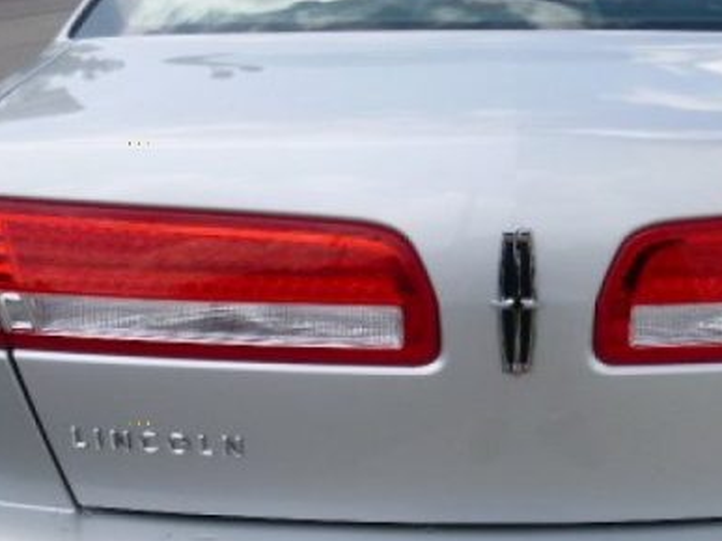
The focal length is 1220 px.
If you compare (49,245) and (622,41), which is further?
(622,41)

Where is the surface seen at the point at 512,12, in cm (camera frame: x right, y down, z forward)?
(28, -47, 223)

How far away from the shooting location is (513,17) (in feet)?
7.26

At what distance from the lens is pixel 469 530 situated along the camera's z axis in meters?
1.55

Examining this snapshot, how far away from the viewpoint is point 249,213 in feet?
5.00

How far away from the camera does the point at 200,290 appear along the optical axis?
60.7 inches

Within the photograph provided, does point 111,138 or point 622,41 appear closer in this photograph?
point 111,138

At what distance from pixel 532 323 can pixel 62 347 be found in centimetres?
60

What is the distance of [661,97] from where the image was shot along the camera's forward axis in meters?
1.65

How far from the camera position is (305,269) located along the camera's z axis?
4.99ft

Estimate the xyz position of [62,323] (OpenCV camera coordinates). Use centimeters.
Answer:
(-37, 7, 159)

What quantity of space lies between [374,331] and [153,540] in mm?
400

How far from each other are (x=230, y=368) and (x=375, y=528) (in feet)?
0.91

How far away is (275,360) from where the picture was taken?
153 cm

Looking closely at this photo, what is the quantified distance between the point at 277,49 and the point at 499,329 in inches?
30.9

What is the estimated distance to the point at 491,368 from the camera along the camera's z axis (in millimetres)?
1479

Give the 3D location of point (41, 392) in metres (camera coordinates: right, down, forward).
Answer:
(-0.41, 0.16, 1.61)

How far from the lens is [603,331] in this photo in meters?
1.47

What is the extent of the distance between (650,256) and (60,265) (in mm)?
733

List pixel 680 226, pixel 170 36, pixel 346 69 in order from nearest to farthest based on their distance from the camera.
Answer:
1. pixel 680 226
2. pixel 346 69
3. pixel 170 36

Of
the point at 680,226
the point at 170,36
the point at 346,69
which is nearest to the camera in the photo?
the point at 680,226

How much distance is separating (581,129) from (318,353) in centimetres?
43
